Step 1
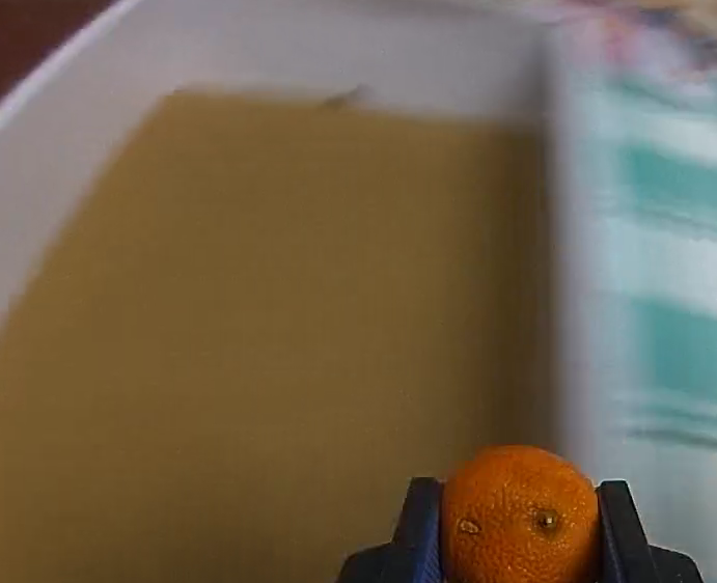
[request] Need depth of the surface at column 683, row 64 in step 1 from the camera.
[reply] ~20.7 inches
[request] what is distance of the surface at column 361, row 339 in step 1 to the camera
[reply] ~12.9 inches
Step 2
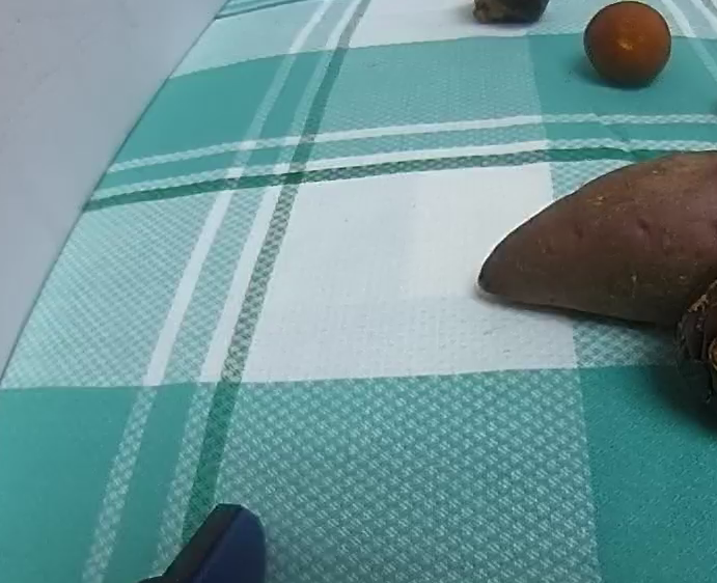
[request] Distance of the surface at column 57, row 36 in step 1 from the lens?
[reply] ~29.6 inches
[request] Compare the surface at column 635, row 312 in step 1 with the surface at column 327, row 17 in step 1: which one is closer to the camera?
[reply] the surface at column 635, row 312 in step 1
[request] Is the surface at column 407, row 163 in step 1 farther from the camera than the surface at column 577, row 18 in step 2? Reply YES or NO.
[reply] YES
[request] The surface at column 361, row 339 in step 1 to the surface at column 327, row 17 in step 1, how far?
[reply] ~9.7 inches
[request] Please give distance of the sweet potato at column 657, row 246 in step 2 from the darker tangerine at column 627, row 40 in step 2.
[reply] ~4.6 inches
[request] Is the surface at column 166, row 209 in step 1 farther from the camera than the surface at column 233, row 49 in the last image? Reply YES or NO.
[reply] YES
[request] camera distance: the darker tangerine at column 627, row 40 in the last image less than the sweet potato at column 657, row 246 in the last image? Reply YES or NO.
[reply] NO
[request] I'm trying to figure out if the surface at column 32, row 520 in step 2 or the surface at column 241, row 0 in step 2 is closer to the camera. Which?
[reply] the surface at column 32, row 520 in step 2
